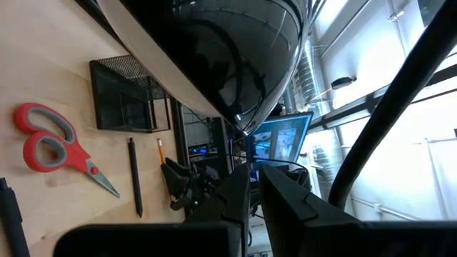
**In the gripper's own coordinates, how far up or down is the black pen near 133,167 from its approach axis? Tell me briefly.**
It's 14.9 centimeters down.

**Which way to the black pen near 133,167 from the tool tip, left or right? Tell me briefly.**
Left!

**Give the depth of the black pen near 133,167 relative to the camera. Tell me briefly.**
Approximately 41.7 centimeters.

